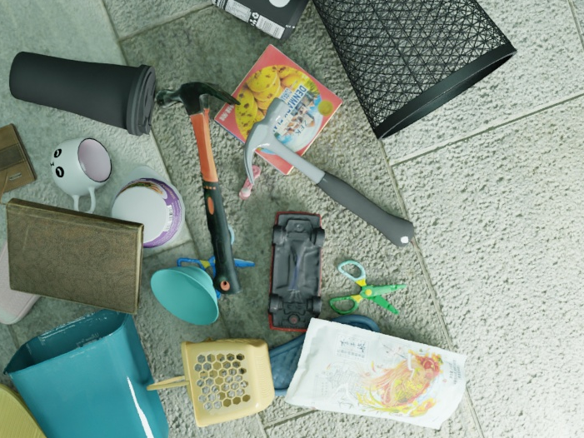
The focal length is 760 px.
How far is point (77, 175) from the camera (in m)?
1.143
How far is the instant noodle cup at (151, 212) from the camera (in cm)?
117.0
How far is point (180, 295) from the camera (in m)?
1.184
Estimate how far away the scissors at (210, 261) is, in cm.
123.1
